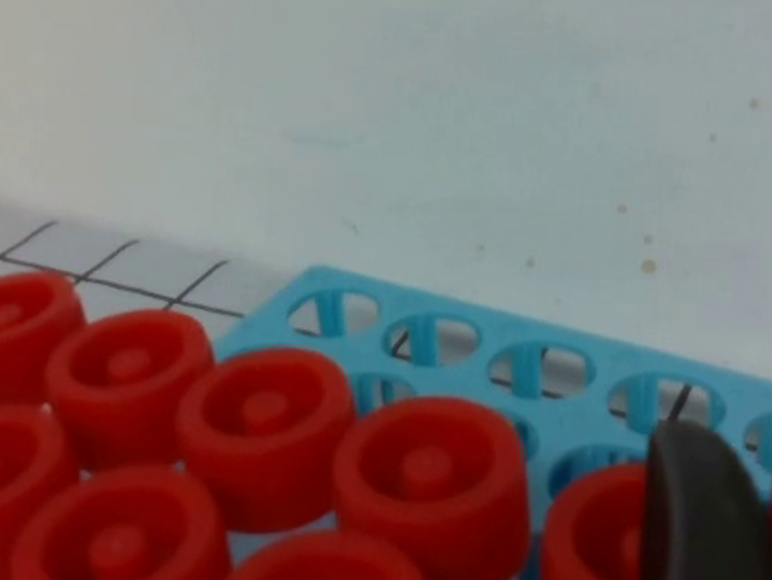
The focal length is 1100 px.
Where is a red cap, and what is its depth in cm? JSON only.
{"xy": [266, 419], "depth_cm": 18.8}
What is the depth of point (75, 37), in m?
0.47
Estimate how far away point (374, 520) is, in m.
0.16
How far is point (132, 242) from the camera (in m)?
0.50
